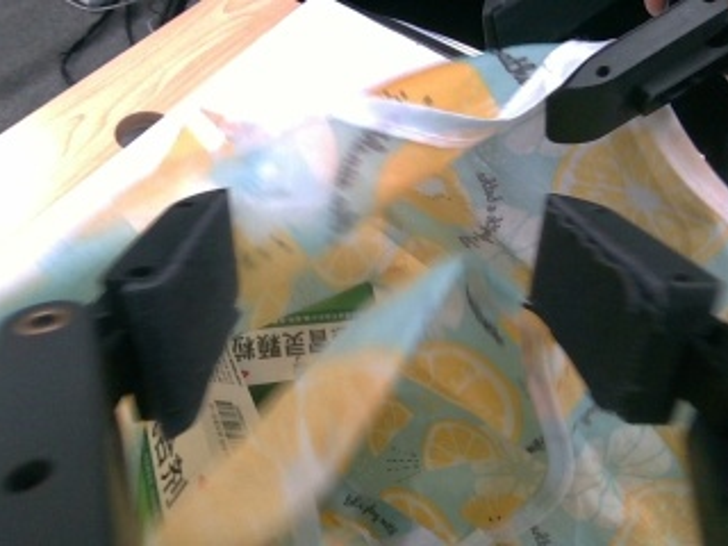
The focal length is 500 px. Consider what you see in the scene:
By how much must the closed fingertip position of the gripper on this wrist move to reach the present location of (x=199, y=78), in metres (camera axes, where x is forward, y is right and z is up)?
(0.349, -0.156, 0.177)

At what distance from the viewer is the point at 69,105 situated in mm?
416

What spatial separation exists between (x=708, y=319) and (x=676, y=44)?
0.088 metres

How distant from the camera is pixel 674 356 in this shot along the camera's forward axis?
7.5 cm

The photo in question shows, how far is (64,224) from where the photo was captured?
0.332 meters

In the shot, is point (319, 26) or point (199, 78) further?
point (319, 26)

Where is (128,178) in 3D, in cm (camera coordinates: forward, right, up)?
(36.1, -17.5, 7.0)

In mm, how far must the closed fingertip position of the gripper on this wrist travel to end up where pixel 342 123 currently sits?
42

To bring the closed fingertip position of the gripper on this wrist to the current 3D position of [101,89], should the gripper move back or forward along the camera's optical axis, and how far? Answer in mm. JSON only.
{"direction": "forward", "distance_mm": 323}

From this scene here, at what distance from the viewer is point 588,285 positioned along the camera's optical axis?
8.8 centimetres

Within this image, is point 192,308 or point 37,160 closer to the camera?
point 192,308

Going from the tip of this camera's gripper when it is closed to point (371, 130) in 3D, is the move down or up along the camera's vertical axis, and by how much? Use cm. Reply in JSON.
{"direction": "up", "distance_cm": 3.3}

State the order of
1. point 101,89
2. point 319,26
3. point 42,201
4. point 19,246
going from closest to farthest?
point 19,246 < point 42,201 < point 101,89 < point 319,26

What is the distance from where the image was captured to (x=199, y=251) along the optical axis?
9.0cm

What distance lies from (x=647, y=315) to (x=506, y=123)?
8.1cm

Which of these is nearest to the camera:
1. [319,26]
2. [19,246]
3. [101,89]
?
[19,246]

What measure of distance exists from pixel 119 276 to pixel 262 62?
0.442 m

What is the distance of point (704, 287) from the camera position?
0.236 feet

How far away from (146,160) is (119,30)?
3.939 ft

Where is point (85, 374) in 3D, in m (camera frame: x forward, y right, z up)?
(0.064, -0.037, -0.013)

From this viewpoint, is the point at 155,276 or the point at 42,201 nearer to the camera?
the point at 155,276

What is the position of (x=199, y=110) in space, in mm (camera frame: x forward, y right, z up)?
(416, -140, 138)

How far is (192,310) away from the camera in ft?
0.282

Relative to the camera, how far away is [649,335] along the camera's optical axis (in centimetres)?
7.4

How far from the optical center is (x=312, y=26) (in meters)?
0.512

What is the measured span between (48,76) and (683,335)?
148.3 centimetres

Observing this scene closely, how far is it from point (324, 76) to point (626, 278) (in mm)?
446
